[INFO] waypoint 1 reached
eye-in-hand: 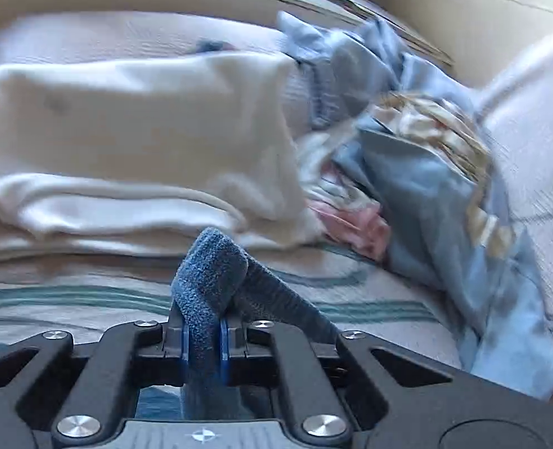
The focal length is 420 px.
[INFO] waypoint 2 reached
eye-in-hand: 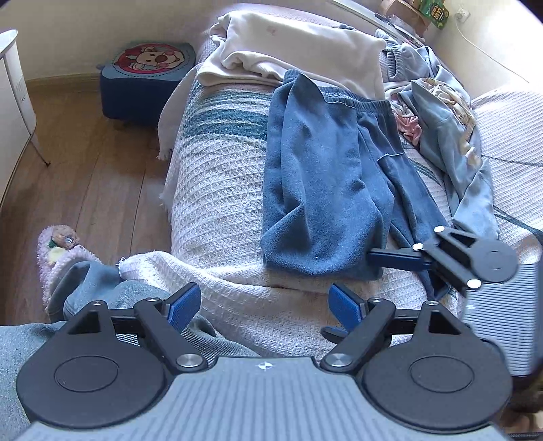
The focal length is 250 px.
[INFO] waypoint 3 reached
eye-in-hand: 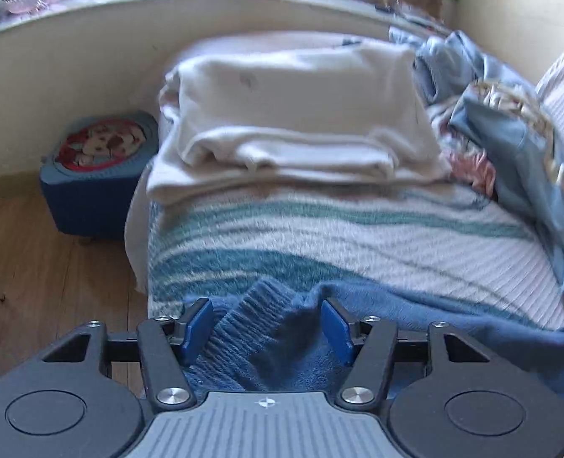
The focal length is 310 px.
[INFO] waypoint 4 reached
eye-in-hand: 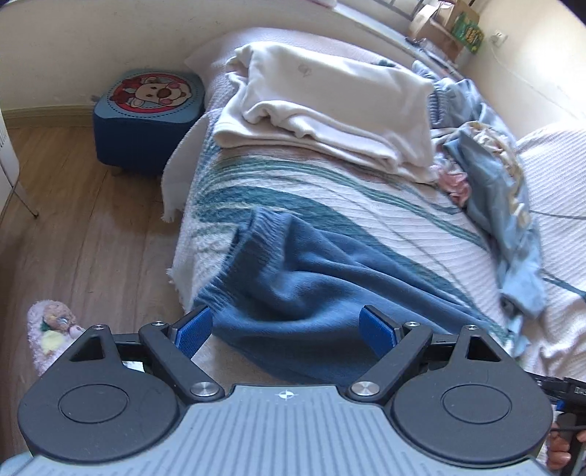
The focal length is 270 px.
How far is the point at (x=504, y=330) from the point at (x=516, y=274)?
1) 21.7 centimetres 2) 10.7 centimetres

2) 10.7 centimetres

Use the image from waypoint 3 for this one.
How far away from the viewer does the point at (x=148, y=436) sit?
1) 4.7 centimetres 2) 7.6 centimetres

1) 4.7 centimetres

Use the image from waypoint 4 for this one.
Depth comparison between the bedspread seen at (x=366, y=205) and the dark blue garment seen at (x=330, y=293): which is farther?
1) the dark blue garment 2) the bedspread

2) the bedspread

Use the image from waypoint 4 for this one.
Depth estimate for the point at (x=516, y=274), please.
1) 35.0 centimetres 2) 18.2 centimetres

1) 35.0 centimetres

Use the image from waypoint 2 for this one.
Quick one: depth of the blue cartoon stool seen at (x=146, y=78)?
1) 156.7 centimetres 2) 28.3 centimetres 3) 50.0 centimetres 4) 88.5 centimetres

3) 50.0 centimetres

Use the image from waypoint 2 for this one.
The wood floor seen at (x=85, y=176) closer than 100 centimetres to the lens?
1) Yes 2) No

1) Yes

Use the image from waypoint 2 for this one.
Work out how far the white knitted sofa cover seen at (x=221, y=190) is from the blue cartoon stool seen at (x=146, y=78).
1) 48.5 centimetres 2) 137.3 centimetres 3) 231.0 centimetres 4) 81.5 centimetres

1) 48.5 centimetres

